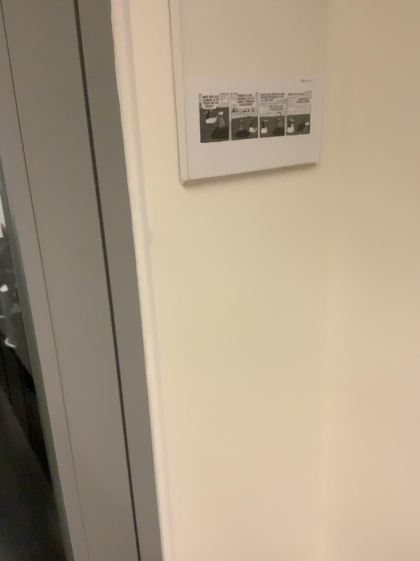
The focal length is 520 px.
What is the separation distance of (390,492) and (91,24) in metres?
0.75

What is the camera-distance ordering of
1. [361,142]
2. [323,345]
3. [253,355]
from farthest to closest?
[323,345], [253,355], [361,142]

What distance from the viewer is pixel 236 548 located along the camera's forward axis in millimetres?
868

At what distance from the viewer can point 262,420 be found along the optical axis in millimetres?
810

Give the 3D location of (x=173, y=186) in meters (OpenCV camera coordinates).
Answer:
(-0.04, -0.11, 0.61)

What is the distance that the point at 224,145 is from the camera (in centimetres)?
63

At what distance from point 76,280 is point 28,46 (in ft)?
0.81

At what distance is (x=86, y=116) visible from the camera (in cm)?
55

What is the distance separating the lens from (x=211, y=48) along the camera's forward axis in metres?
0.59

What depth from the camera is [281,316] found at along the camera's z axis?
30.4 inches

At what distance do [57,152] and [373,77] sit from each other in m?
0.40

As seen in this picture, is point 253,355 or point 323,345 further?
point 323,345

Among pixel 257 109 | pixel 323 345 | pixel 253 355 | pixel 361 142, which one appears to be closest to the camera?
pixel 257 109

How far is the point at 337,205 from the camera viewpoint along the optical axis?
2.47 feet

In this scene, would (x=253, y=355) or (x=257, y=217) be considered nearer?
(x=257, y=217)

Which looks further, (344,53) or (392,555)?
(392,555)

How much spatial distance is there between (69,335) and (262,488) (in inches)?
17.6

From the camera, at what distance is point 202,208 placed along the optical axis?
2.11 feet

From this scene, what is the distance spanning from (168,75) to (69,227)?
0.20 m

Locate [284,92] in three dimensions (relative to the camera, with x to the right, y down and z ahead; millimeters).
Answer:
(95, -240, 662)

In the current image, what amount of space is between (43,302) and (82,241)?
8cm

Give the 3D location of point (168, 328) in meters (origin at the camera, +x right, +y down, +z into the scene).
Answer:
(-0.05, 0.06, 0.66)

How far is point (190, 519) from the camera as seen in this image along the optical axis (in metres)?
0.78
